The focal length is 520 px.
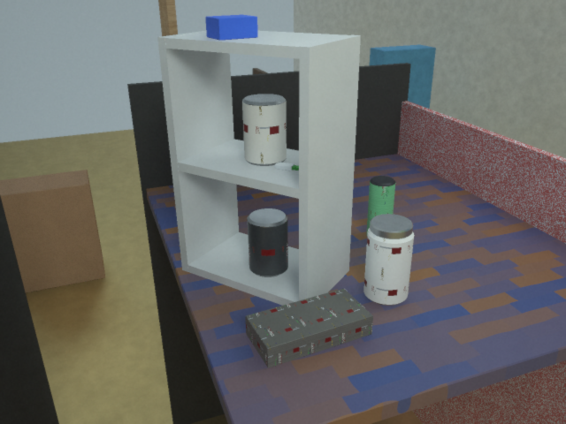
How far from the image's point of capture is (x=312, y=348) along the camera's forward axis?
78.2 centimetres

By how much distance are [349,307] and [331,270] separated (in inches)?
4.37

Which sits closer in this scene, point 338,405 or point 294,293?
point 338,405

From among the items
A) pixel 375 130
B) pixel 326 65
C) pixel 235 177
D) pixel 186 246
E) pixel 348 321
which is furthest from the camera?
pixel 375 130

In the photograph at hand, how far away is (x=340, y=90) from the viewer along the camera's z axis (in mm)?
807

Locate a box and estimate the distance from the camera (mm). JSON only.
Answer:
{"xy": [307, 327], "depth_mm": 787}

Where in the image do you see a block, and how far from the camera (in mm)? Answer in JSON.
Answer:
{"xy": [232, 26], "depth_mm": 788}

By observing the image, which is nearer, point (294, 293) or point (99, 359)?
point (294, 293)

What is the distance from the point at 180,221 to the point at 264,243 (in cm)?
16.8

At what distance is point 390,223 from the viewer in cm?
86.3

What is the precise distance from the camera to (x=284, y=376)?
0.743 meters

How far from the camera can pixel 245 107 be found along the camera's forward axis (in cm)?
86.1

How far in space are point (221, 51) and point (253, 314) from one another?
1.338ft

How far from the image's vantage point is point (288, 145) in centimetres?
150.8

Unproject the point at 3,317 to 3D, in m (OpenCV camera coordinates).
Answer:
(-0.599, 0.226, 1.110)

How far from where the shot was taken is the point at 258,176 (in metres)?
0.847

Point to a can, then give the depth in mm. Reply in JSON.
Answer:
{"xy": [268, 242], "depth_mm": 923}

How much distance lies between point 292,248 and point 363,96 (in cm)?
67.0

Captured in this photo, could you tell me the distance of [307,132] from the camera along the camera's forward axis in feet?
2.456

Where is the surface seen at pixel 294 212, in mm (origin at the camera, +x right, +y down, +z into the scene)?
(29, 1, 1256)
